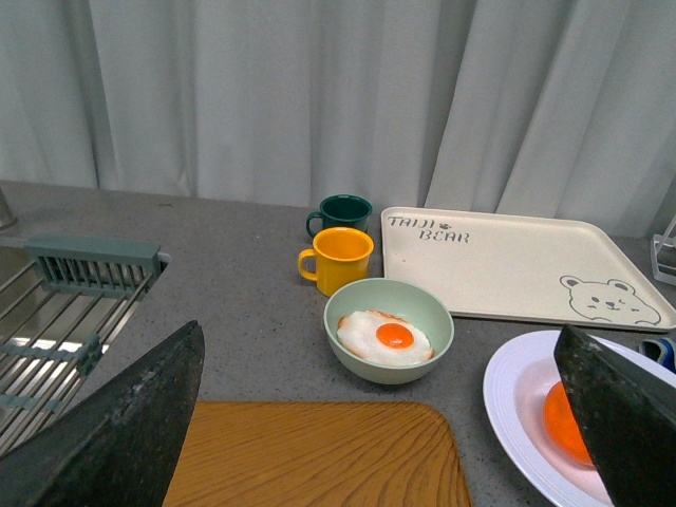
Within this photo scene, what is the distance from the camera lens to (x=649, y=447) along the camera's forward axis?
0.239ft

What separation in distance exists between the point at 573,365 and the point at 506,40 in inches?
23.96

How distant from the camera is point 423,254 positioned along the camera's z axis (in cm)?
64.4

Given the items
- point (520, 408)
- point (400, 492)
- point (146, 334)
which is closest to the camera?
point (400, 492)

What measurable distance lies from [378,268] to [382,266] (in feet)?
0.038

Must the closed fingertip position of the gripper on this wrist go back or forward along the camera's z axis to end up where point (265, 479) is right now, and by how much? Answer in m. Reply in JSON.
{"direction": "forward", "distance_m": 0.231}

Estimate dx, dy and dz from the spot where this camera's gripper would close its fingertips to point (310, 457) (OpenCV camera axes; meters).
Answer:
(-0.033, 0.147, 0.248)

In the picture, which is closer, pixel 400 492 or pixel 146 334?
pixel 400 492

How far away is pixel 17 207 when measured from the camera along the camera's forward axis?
723 millimetres

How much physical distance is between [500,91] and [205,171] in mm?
495

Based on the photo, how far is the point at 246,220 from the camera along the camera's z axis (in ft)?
2.344

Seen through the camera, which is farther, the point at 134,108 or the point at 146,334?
the point at 134,108

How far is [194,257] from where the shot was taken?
61.8 centimetres

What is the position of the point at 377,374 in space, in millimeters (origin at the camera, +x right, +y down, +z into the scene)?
(38, 107, 394)

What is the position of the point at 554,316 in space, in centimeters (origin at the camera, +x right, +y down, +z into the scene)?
(27.9, 7.3, 53.8)

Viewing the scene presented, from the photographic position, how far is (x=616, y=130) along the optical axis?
0.634 metres

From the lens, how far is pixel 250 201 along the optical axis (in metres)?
0.763

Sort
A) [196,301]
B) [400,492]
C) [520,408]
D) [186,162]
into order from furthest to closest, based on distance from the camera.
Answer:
[186,162]
[196,301]
[520,408]
[400,492]

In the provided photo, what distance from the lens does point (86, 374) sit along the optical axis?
48.1 cm

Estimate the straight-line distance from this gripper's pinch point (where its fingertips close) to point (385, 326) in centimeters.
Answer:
37.3

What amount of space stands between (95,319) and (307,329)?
1.069 feet

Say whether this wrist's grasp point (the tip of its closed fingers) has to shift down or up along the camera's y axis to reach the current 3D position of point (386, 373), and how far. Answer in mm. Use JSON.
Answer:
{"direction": "down", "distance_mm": 86}

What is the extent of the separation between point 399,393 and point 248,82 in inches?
19.82

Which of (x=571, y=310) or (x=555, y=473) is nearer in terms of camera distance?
(x=555, y=473)

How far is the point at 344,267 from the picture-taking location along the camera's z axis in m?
0.512

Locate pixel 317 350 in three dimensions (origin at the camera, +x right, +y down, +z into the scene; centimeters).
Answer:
(-2.2, 10.1, 47.1)

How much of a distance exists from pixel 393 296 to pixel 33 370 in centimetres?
44.0
